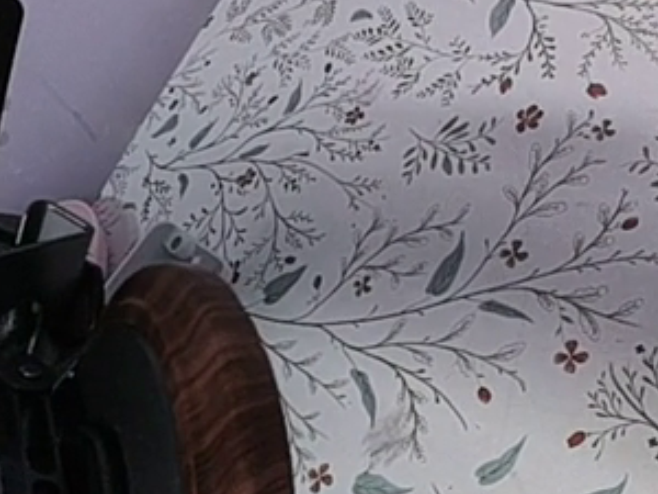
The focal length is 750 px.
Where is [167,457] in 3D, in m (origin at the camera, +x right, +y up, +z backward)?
(-0.020, -0.026, -0.089)

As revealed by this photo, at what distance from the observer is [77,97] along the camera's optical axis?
27.18 inches

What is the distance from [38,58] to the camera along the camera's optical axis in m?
0.656

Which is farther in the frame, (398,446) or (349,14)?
(349,14)

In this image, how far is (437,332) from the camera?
1.147 ft

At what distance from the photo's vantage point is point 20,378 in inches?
5.13

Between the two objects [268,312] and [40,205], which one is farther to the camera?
[268,312]

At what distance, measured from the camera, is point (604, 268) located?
1.021ft

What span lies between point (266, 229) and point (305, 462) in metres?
0.163

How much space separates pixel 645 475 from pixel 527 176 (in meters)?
0.160

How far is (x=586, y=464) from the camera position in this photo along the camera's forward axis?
0.273 m

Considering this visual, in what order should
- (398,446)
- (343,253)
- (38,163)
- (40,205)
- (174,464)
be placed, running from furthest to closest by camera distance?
(38,163) → (343,253) → (398,446) → (40,205) → (174,464)

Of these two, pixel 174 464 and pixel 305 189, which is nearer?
pixel 174 464

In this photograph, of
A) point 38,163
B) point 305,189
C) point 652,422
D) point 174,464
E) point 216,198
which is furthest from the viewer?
point 38,163

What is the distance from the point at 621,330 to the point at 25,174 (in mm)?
566

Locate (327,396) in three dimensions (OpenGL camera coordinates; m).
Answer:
(0.000, -0.074, -0.370)

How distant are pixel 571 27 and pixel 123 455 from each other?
0.365 meters

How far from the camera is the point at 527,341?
12.49 inches

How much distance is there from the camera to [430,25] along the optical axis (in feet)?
1.538

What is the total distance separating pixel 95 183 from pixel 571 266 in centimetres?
53.0

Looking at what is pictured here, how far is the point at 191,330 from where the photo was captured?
0.318 ft

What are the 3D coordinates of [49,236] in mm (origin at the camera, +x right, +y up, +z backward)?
(-58, 3, -149)

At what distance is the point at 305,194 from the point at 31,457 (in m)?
0.353
